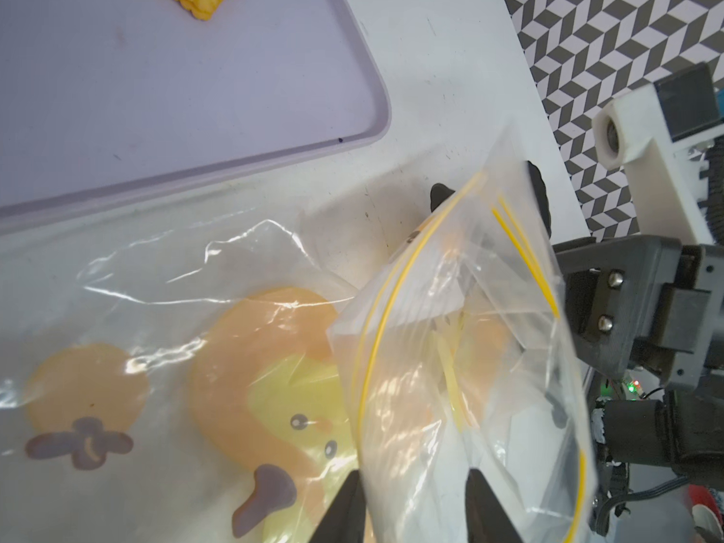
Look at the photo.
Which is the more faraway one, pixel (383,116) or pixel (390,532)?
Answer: pixel (383,116)
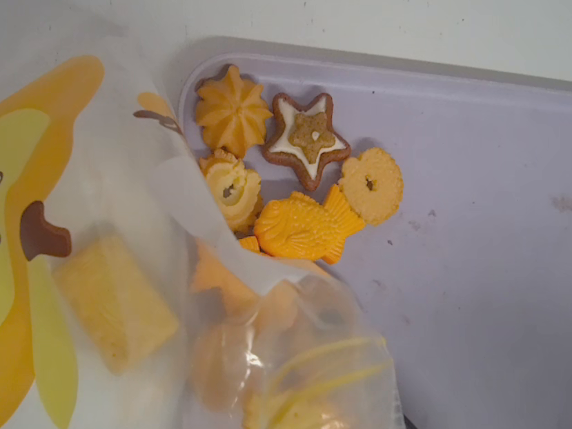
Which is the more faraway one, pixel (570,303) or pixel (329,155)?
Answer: pixel (570,303)
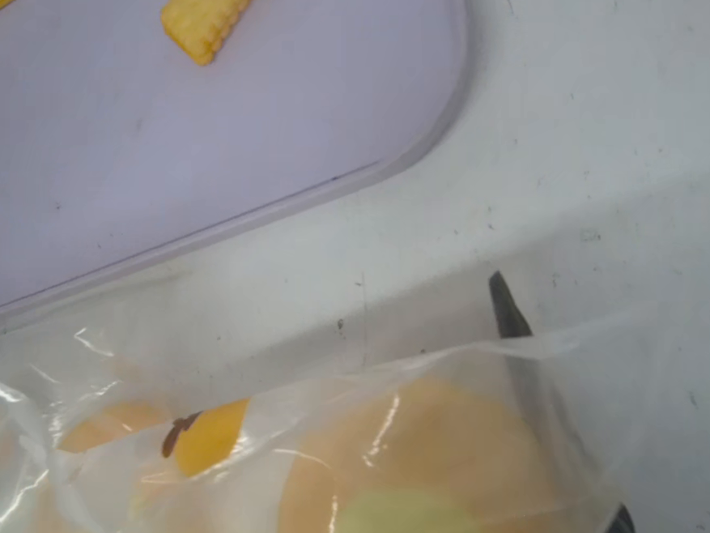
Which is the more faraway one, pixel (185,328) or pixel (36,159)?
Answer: pixel (36,159)
